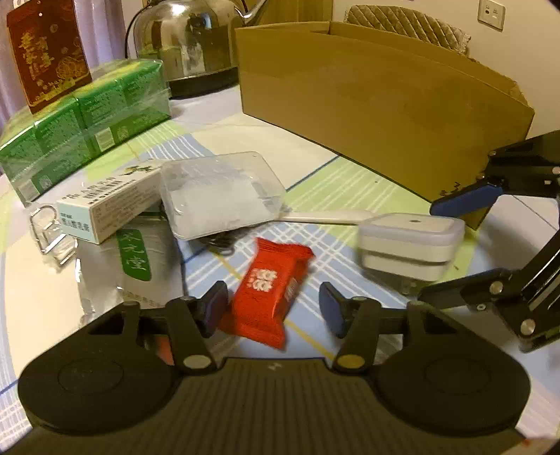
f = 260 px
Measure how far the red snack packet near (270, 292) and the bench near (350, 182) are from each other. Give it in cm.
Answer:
About 15 cm, straight-line.
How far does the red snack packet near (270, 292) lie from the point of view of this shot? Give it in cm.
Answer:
Around 14 cm.
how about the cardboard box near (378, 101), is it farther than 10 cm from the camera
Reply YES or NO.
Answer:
YES
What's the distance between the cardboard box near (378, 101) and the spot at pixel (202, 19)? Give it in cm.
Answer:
Around 36 cm.
